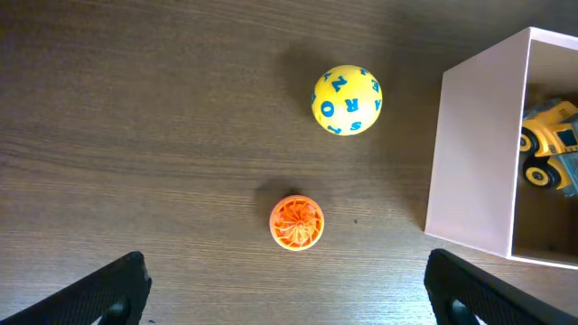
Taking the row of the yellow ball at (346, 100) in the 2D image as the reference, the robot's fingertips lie below it.
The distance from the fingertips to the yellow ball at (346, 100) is 7.3 in.
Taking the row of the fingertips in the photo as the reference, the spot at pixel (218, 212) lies above it.
